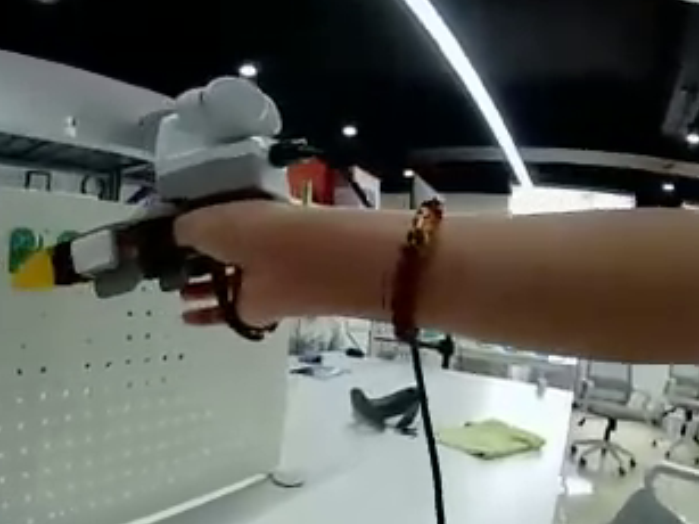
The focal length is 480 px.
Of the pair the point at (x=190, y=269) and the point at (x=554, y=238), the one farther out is the point at (x=190, y=269).
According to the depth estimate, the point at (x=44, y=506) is 35.5 cm from the camera.
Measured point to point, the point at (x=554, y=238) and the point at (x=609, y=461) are 420.5 cm apart.
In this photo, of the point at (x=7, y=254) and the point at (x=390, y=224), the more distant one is the point at (x=7, y=254).
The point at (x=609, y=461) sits 345.0 cm from the camera.
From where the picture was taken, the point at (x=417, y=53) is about 356.7 cm away.
